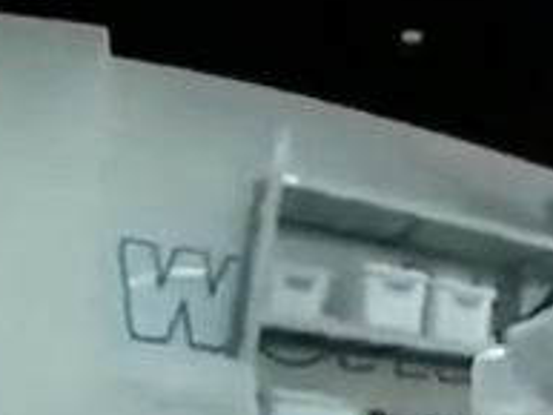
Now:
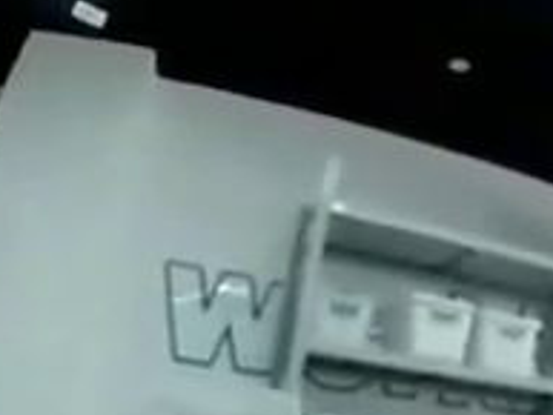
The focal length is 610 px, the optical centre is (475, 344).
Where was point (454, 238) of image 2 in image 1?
[407, 209]
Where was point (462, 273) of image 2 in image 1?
[416, 244]
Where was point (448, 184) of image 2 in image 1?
[402, 156]
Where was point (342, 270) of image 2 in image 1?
[295, 243]
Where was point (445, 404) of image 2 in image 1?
[402, 376]
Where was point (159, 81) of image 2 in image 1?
[112, 60]
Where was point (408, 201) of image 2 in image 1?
[361, 174]
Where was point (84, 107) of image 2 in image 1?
[38, 87]
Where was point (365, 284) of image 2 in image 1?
[319, 257]
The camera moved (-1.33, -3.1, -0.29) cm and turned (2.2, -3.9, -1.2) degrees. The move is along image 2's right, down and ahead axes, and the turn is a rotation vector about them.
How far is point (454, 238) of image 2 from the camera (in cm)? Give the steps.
Same point in image 1: (407, 209)
Lens distortion: small
Without the rotation = (407, 209) rotated by (-2.2, 3.9, 1.2) degrees = (452, 233)
Disparity in y = 233 - 238 = -5 px, too small to triangulate
Depth by eye ≈ 266.4 cm
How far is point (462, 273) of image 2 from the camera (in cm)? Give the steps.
Same point in image 1: (416, 244)
Lens distortion: small
Without the rotation = (416, 244) rotated by (-2.2, 3.9, 1.2) degrees = (460, 268)
Disparity in y = 268 - 273 = -5 px, too small to triangulate
Depth by eye ≈ 305.3 cm
